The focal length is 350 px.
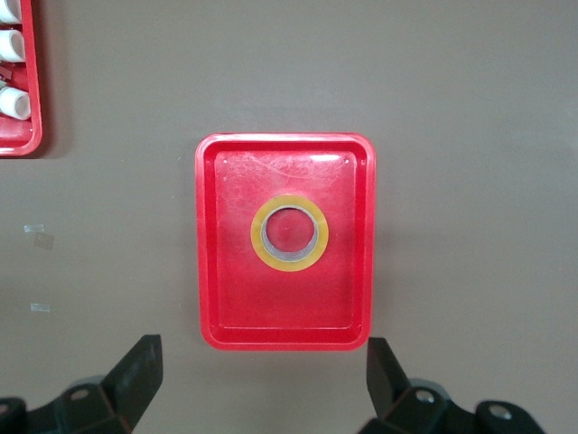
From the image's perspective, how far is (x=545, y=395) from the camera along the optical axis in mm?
583

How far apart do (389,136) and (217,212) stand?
291 millimetres

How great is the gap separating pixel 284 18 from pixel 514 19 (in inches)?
13.32

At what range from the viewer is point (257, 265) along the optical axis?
22.02 inches

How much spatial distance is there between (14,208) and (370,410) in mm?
670

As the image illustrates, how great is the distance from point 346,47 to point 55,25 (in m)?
0.43

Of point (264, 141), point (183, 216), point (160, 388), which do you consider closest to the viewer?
point (264, 141)

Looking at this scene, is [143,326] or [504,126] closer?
[504,126]

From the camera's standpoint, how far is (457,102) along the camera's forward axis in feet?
1.73

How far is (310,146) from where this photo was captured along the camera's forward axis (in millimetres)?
523

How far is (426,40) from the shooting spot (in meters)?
0.52

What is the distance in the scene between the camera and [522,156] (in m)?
0.54

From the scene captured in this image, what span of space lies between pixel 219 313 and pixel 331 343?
0.18 meters

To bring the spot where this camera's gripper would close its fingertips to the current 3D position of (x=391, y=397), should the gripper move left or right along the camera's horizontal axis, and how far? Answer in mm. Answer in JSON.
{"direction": "right", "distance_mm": 44}

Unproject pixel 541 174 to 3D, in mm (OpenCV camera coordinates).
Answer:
(388, -69, 538)

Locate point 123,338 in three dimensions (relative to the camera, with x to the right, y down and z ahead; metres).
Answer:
(-0.280, 0.200, 0.577)

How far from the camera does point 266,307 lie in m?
0.57

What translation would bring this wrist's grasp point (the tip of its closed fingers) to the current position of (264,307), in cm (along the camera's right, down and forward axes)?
(-3.3, 8.5, 40.4)

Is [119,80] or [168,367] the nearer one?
[119,80]

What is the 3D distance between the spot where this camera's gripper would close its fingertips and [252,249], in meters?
0.40

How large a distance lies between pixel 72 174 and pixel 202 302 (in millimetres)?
286

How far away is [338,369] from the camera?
1.905 feet

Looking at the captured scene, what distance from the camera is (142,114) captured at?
533mm

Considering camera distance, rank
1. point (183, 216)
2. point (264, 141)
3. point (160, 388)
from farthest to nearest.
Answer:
point (160, 388), point (183, 216), point (264, 141)

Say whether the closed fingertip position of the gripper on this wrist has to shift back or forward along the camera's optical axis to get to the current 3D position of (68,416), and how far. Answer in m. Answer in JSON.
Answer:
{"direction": "back", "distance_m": 0.067}

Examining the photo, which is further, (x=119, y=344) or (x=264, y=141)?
(x=119, y=344)

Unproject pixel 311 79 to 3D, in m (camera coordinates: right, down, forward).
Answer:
(0.030, -0.209, 0.524)
